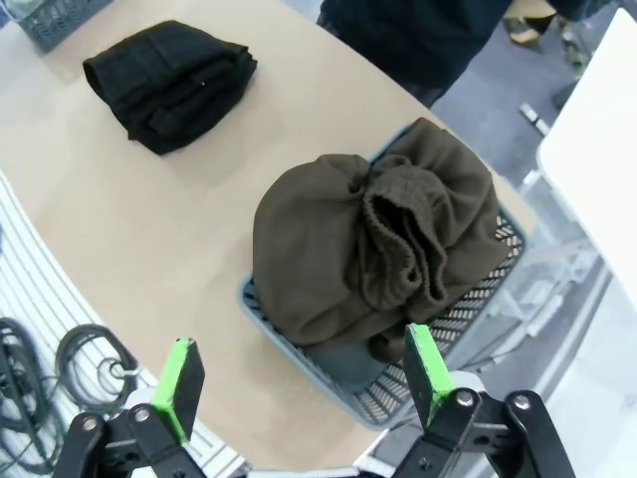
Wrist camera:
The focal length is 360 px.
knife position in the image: not visible
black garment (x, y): [170, 70]
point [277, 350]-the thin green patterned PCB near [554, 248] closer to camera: not in frame
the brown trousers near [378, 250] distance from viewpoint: 37.5 cm
